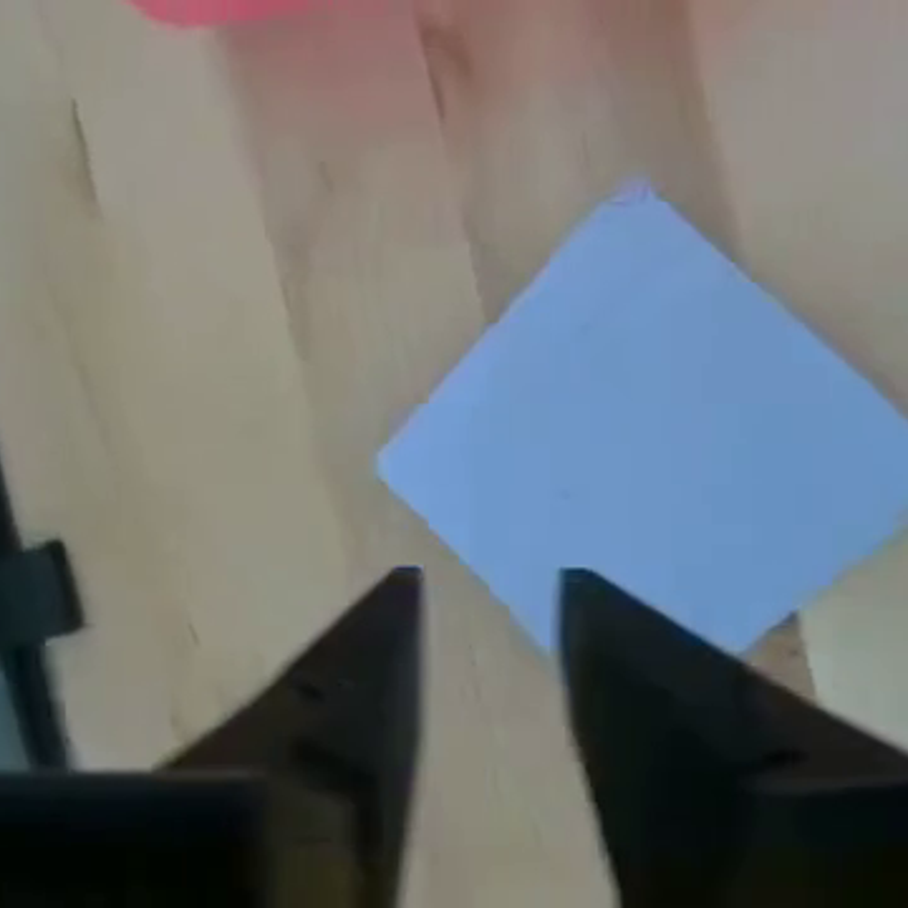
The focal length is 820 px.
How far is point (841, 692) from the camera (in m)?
0.148
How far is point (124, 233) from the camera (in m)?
0.202
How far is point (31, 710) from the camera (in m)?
0.231
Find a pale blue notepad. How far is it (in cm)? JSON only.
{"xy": [649, 442], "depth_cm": 15.6}
